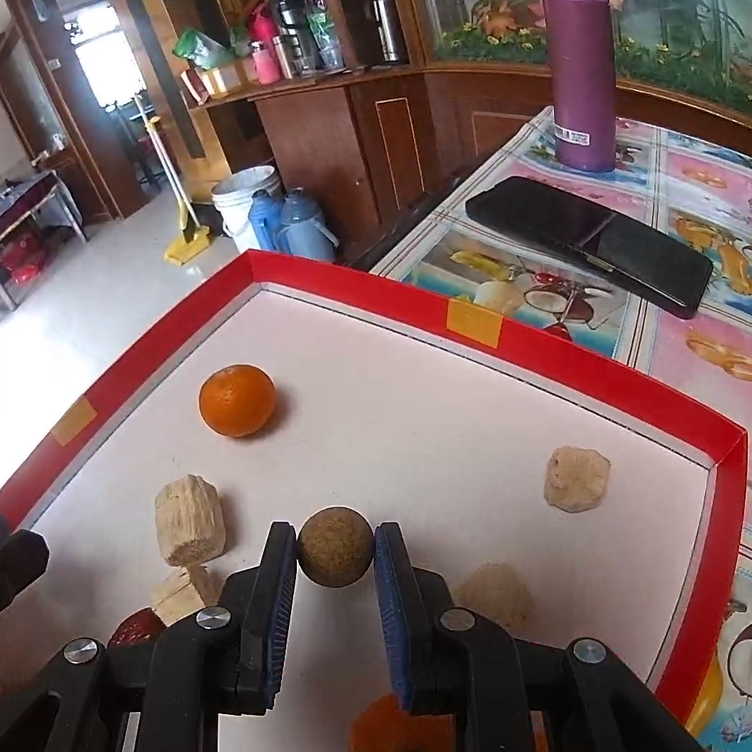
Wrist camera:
1 cm: is the orange at (x=235, y=398) wider than that? Return a boolean.
true
What's the length of the vector from the red-rimmed white tray at (x=426, y=411) to the orange at (x=235, y=398)? Roughly is fine. Answer in a sentence.
In the real scene, the red-rimmed white tray at (x=426, y=411) and the orange at (x=235, y=398) are separated by 8 cm, point to point.
Say how far the brown ball at (x=334, y=543) is from the purple bottle at (x=581, y=114). Roughly is fine. Answer in a sentence.
The real-world distance between the brown ball at (x=334, y=543) and the purple bottle at (x=581, y=114) is approximately 41 cm.
